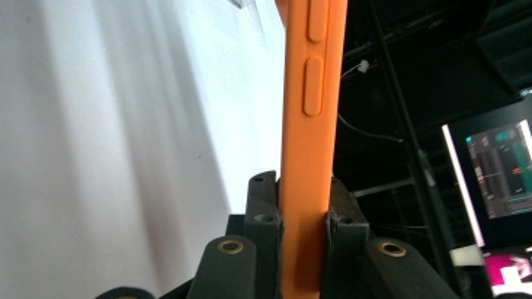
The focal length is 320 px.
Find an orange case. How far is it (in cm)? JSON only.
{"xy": [316, 16], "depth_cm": 7.0}
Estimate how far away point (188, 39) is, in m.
0.230
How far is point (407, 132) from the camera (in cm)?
97.3
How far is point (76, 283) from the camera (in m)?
0.120
